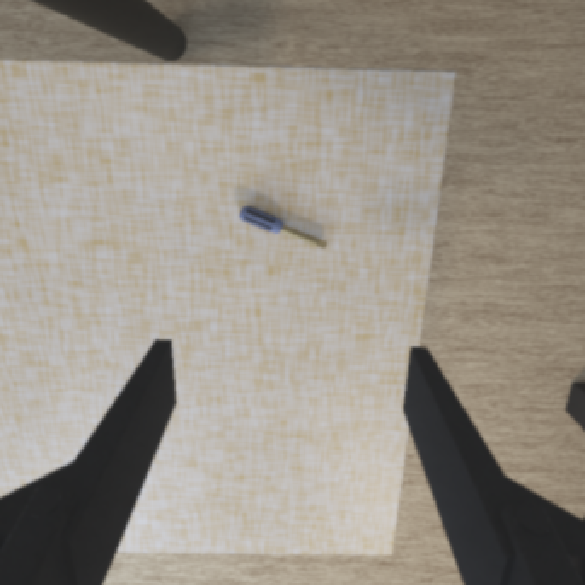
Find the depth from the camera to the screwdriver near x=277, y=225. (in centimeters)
38.6 cm
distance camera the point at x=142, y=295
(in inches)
17.1 in
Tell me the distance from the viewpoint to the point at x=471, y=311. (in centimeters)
121.8 cm
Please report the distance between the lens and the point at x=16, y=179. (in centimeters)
37.4 cm
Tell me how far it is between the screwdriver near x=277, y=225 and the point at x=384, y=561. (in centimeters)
170.3 cm
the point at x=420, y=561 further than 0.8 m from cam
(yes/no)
yes
